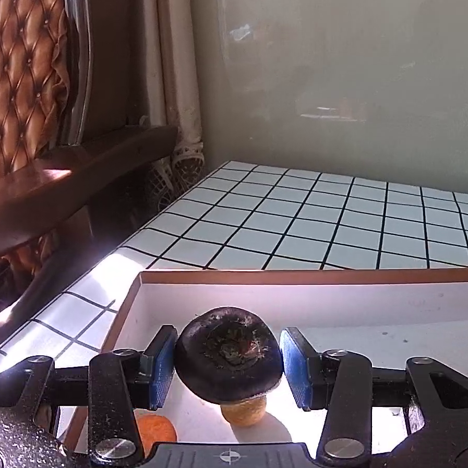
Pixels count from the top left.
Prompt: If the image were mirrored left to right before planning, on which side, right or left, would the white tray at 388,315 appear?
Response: left

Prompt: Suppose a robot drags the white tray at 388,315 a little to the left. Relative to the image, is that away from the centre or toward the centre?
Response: toward the centre

